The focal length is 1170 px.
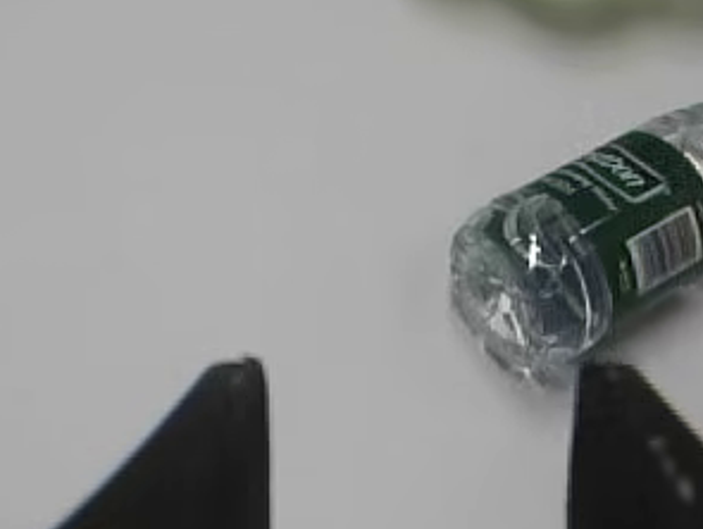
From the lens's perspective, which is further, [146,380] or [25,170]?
[25,170]

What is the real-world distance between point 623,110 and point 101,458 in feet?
0.843

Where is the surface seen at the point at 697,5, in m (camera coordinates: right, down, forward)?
(0.163, -0.122, 0.540)

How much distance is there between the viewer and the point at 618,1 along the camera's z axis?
1.762 ft

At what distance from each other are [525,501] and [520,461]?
14 mm

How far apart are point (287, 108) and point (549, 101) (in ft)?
0.369

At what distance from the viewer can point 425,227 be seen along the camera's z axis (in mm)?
448

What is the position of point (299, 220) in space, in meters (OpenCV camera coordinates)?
(-0.020, -0.017, 0.444)

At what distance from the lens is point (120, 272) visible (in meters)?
0.424

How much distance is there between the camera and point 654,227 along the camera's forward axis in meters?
0.387

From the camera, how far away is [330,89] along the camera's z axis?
487 mm

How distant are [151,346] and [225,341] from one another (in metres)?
0.025

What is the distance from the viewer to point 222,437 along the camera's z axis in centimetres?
10.1

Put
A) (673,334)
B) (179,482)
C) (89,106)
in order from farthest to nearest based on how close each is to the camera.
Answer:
(89,106) > (673,334) > (179,482)

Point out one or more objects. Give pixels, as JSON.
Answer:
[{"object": "water bottle", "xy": [644, 222]}]

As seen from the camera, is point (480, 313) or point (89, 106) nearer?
point (480, 313)

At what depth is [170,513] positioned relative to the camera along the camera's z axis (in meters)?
0.090

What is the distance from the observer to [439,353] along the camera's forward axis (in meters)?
0.415
